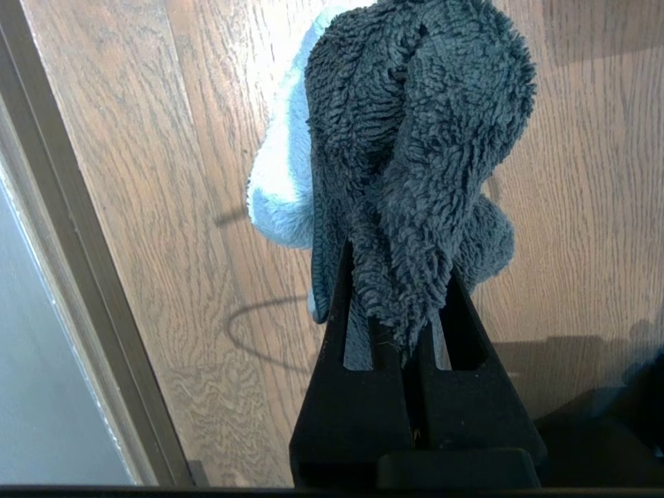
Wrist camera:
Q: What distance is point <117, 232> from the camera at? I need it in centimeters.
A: 49.5 centimeters
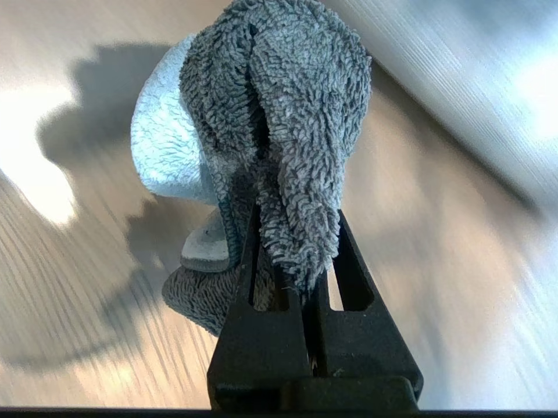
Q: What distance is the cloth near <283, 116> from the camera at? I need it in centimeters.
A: 9.7 centimeters
